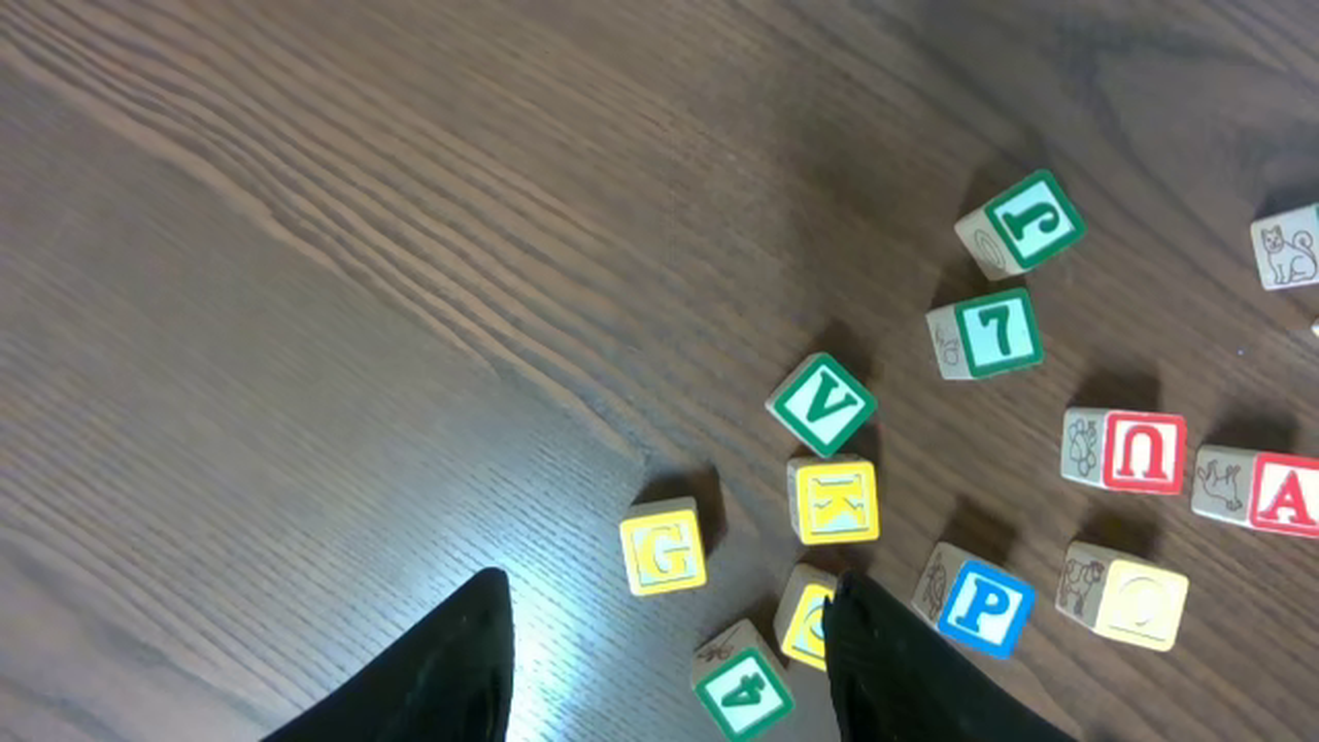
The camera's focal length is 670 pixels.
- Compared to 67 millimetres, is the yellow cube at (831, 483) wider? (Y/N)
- N
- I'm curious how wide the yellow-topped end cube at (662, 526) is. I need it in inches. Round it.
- 1 inch
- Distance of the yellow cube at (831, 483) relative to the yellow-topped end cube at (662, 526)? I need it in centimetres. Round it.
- 7 centimetres
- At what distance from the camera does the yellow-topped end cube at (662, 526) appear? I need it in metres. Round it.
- 0.26 metres
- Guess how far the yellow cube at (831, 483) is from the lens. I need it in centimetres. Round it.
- 26 centimetres
